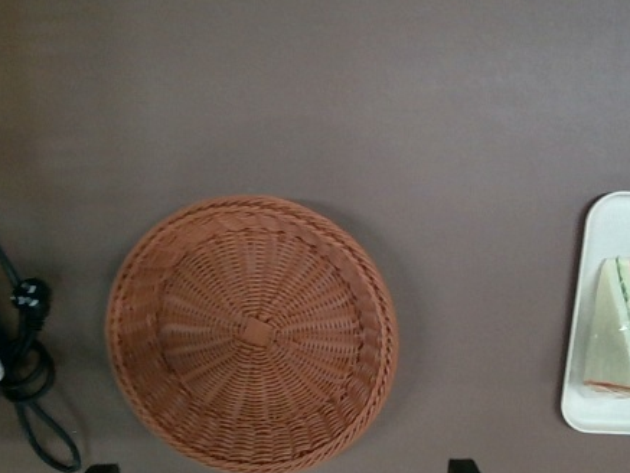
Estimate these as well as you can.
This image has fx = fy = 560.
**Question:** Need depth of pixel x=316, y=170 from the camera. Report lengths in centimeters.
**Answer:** ~58.1 cm

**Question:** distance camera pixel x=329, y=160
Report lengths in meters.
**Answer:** ~0.578 m

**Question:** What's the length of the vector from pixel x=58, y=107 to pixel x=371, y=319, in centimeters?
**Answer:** ~38.3 cm

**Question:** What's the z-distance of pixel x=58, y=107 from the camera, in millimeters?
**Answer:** ~598 mm

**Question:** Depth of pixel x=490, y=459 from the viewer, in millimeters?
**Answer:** ~608 mm

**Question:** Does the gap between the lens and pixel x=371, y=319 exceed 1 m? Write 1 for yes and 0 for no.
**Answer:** 0

